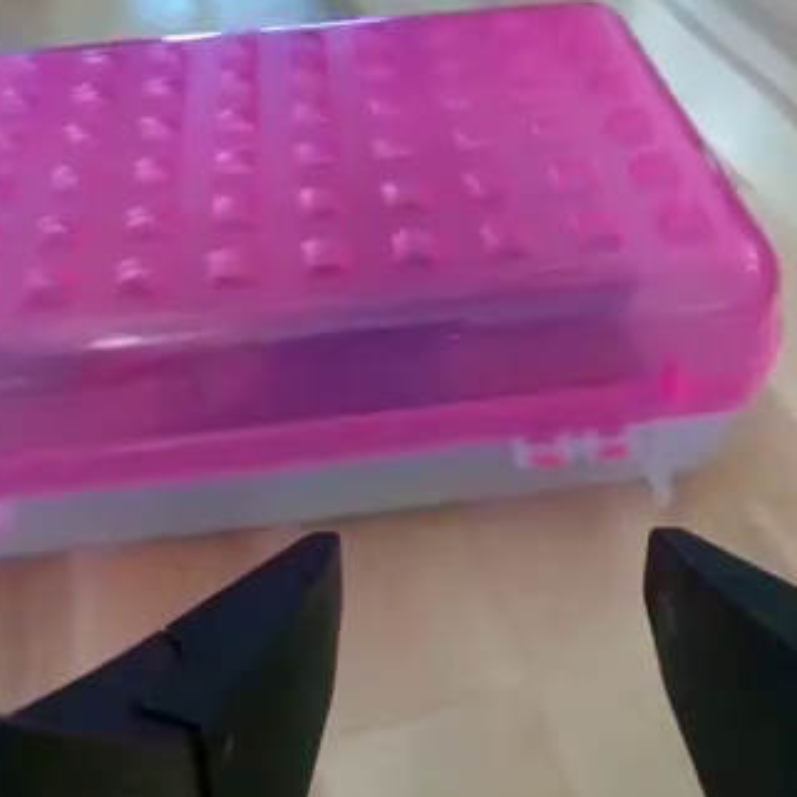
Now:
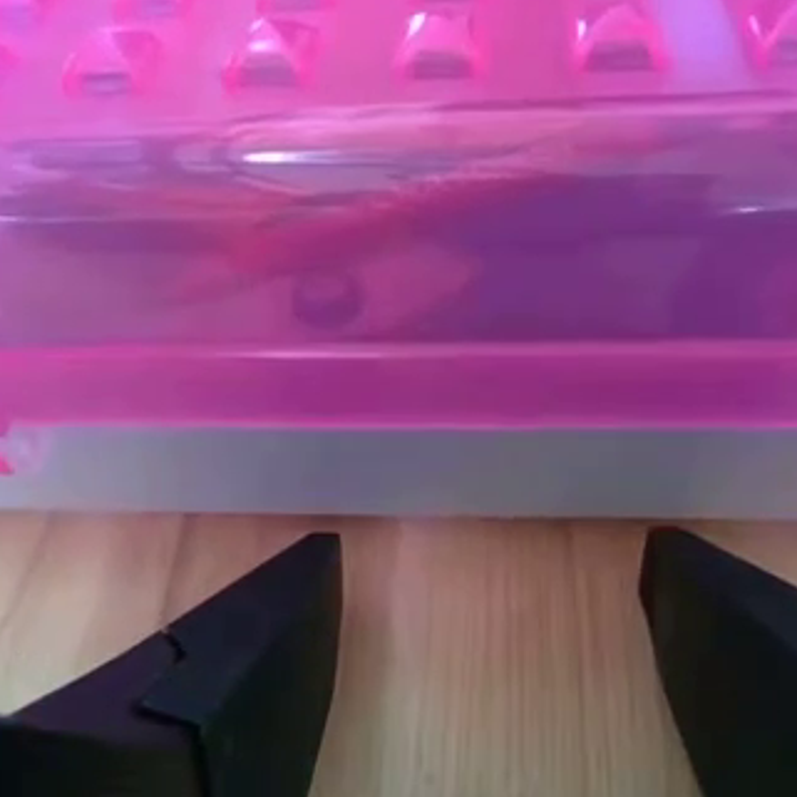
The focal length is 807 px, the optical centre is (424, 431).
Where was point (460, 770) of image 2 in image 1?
hidden
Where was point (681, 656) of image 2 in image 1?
on the gripper
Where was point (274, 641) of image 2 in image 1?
on the gripper
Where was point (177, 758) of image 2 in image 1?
on the gripper
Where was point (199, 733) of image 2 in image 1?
on the gripper
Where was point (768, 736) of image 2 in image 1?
on the gripper
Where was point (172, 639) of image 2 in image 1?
on the gripper
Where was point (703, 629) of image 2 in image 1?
on the gripper
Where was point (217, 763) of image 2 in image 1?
on the gripper
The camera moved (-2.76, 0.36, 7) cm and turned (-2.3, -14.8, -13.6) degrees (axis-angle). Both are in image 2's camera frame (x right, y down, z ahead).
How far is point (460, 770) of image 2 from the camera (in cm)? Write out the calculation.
In image 1: hidden, so can't triangulate
Depth ≈ 9.9 cm
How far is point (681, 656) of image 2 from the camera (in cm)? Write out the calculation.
In image 1: it moves with the camera, so can't triangulate
Depth ≈ 9.3 cm
